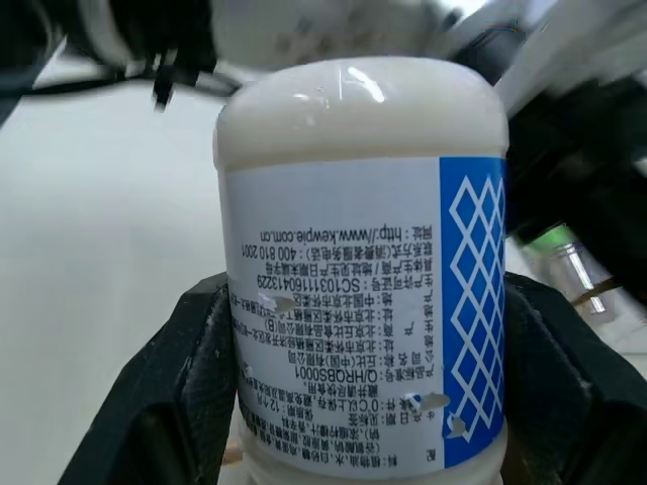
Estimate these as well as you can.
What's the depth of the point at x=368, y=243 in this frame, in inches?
2.4 inches
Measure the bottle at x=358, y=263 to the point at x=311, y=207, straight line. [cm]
1.1 centimetres
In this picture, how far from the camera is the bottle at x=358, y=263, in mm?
61 millimetres
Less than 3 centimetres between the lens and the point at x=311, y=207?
nope
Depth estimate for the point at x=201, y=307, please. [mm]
74 millimetres
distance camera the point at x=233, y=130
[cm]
6.7 centimetres
